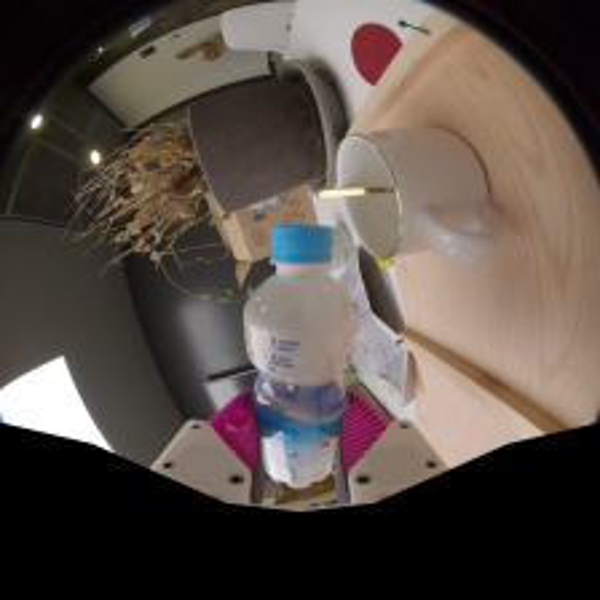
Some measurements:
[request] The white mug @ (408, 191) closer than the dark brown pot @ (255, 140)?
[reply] Yep
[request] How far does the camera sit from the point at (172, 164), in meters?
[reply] 0.287 meters
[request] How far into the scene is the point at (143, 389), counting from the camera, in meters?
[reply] 1.986 meters
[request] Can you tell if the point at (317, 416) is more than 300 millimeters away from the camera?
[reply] Nope
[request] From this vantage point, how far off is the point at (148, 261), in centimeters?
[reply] 224.4 centimeters
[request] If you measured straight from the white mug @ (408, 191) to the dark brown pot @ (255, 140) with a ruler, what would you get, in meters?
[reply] 0.240 meters
